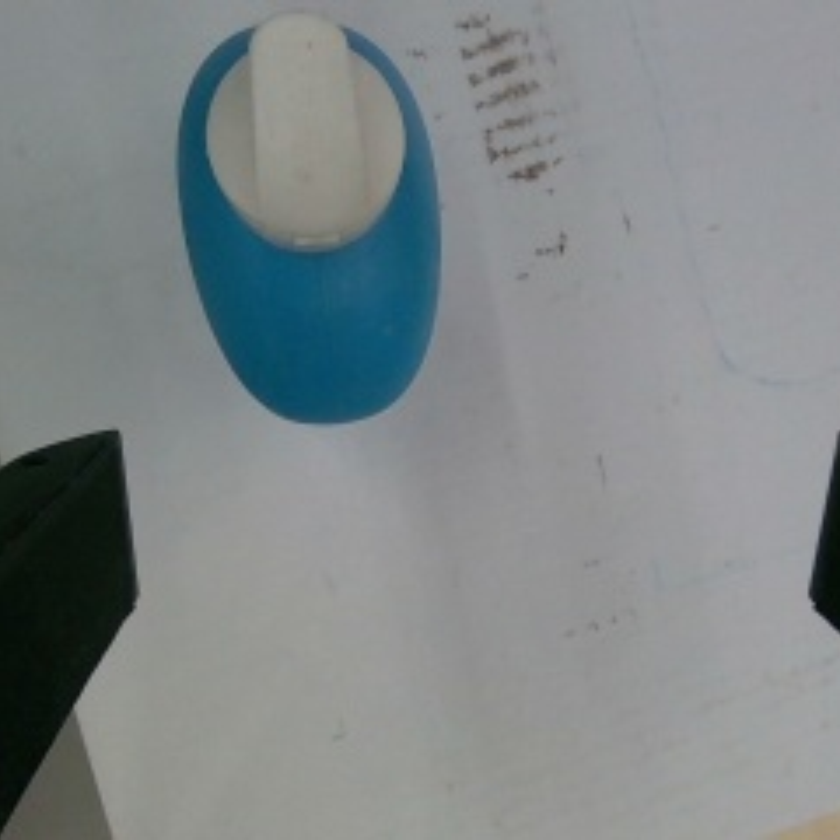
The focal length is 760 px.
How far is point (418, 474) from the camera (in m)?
0.318
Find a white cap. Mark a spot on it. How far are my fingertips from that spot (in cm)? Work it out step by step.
Where the fingertips would meet: at (461, 463), depth ≈ 11.2 cm
White cap: at (306, 138), depth ≈ 11.9 cm
Ahead = object depth - fingertip depth = 11.9 - 11.2 = 0.7 cm
Right of the fingertips ≈ -2.4 cm
Down from the fingertips ≈ -5.0 cm
Straight-line distance = √(ahead² + right² + down²) = √(0.7² + (-2.4)² + (-5.0)²) = 5.6 cm
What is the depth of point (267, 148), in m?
0.119
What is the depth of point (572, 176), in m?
0.321
